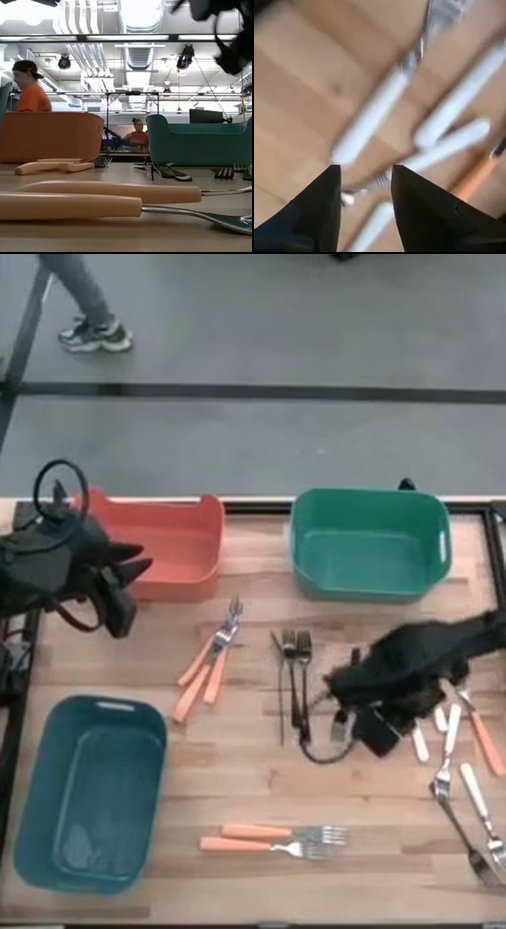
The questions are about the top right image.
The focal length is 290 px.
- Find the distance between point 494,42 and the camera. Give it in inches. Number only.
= 7.6
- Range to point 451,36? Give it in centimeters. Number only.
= 18.5
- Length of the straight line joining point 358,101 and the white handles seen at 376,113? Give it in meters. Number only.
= 0.015
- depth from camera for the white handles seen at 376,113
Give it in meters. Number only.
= 0.198
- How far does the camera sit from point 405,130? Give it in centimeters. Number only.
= 21.4
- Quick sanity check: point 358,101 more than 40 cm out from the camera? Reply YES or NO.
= NO
